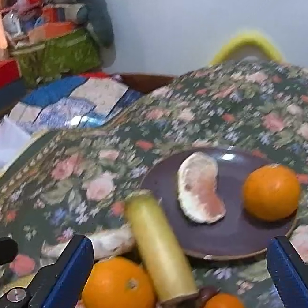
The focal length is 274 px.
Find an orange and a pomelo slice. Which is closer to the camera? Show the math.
Orange: at (271, 192), depth: about 27.3 cm
Pomelo slice: at (202, 194), depth: about 31.5 cm
Depths: 27.3 < 31.5
Closer to the camera: orange
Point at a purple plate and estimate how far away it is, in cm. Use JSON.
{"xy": [231, 245], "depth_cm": 26.8}
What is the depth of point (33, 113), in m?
0.88
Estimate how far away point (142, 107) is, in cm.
64.0
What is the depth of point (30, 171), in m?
0.41
